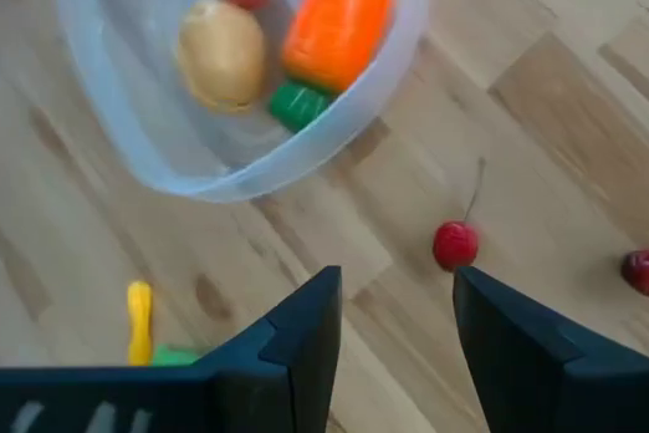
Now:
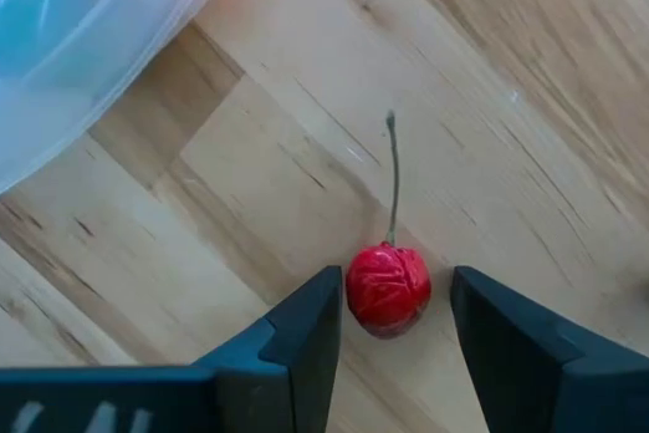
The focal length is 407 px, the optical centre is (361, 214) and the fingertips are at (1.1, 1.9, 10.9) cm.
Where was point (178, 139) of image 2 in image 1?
[351, 164]
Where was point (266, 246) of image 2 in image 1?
[392, 221]
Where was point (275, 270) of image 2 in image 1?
[395, 234]
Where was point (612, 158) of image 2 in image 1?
[593, 183]
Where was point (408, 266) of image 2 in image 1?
[469, 235]
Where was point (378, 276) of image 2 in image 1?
[452, 235]
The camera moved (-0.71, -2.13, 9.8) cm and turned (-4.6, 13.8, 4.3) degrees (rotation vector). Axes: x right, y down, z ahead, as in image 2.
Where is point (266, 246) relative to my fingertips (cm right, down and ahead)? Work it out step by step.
Match in image 1: (392, 221)
Lens distortion: small
Without the rotation = (392, 221) rotated by (4.6, -13.8, -4.3) degrees = (293, 189)
Shift in y = 189 - 246 = -57 px
Pixels from centre = 189 - 214 = -25 px
Depth = (focal length × move down - pixels from centre × move ahead) / shift = (407 × (-2.13) - (-25) × 9.8) / (-57) = (-866.91 - (-245)) / (-57) = -621.91 / (-57) = 10.9 cm
Right of the camera = (x - centre x) × depth / focal length = (266 - 361) × 10.9 / 407 = -2.5 cm
Down from the camera = (y - centre y) × depth / focal length = (246 - 214) × 10.9 / 407 = 0.9 cm
From the fingertips = (right, down, depth) - fingertips = (-2.5, 0.9, 10.9) - (1.1, 1.9, 10.9) = (-3.6, -1.0, 0.0) cm
If I closed now, would that point be between the fingertips? maybe
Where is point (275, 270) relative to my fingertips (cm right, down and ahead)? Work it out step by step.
Match in image 1: (395, 234)
Lens distortion: small
Without the rotation = (395, 234) rotated by (4.6, -13.8, -4.3) degrees = (297, 202)
Shift in y = 202 - 270 = -68 px
Pixels from centre = 202 - 214 = -12 px
Depth = (focal length × move down - pixels from centre × move ahead) / shift = (407 × (-2.13) - (-12) × 9.8) / (-68) = (-866.91 - (-117.6)) / (-68) = -749.31 / (-68) = 11.0 cm
Right of the camera = (x - centre x) × depth / focal length = (275 - 361) × 11.0 / 407 = -2.3 cm
Down from the camera = (y - centre y) × depth / focal length = (270 - 214) × 11.0 / 407 = 1.5 cm
From the fingertips = (right, down, depth) - fingertips = (-2.3, 1.5, 11.0) - (1.1, 1.9, 10.9) = (-3.4, -0.4, 0.1) cm
If I closed now, would that point be between the fingertips? maybe
